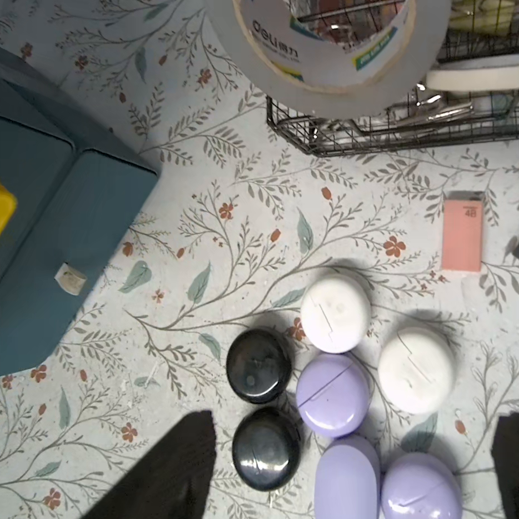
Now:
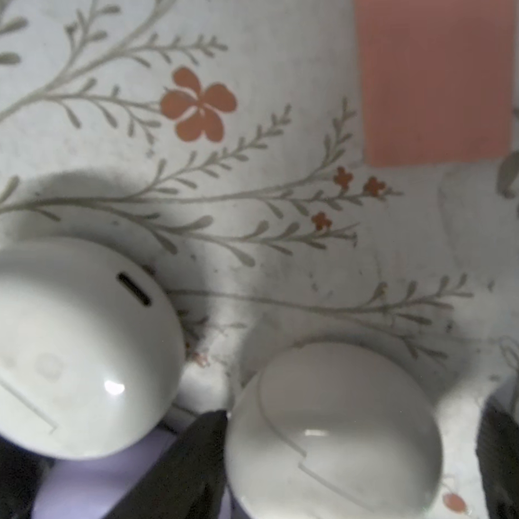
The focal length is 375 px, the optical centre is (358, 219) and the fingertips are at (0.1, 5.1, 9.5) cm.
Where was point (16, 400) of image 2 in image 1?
[324, 318]
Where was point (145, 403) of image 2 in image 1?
[359, 333]
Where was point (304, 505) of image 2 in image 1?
[405, 377]
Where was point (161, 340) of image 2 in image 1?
[369, 312]
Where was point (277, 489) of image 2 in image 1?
[397, 367]
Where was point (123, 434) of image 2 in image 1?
[350, 342]
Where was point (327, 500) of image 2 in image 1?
[415, 375]
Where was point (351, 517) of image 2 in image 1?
[422, 385]
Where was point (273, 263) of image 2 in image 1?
[405, 298]
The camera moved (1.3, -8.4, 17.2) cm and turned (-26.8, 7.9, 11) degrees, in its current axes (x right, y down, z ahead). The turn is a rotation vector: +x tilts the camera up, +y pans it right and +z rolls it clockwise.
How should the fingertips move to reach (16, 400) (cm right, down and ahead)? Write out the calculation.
Same point in image 1: (324, 318)
Lens distortion: small
With the camera's turn undone = (324, 318) rotated by (26.8, -7.9, -11) degrees = (274, 150)
Parallax in x = 274 − 16 = 258 px
Pixels from centre = 274 − 358 = -84 px
Depth = (focal length × move right − pixels from centre × move ahead) / parallax = (375 × 1.3 − (-84) × 17.2) / 258 = (487.5 − (-1444.8)) / 258 = 1932.3 / 258 = 7.5 cm
Right of the camera ≈ -6.8 cm
Down from the camera ≈ 3.4 cm
Offset = (right, down, depth) − fingertips = (-6.8, 3.4, 7.5) − (0.1, 5.1, 9.5) = (-6.9, -1.7, -2.0) cm
Between the fingers? no
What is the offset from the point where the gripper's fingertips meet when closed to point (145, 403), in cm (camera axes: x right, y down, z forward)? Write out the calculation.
Same point in image 1: (359, 333)
Lens distortion: small
With the camera's turn undone = (359, 333) rotated by (26.8, -7.9, -11) degrees = (312, 157)
Parallax in y = 157 − 403 = -246 px
Pixels from centre = 157 − 219 = -62 px
Depth = (focal length × move down − pixels from centre × move ahead) / parallax = (375 × (-8.4) − (-62) × 17.2) / (-246) = (-3150 − (-1066.4)) / (-246) = -2083.6 / (-246) = 8.5 cm
Right of the camera ≈ -4.8 cm
Down from the camera ≈ 3.9 cm
Offset = (right, down, depth) − fingertips = (-4.8, 3.9, 8.5) − (0.1, 5.1, 9.5) = (-4.9, -1.2, -1.0) cm
Between the fingers? maybe
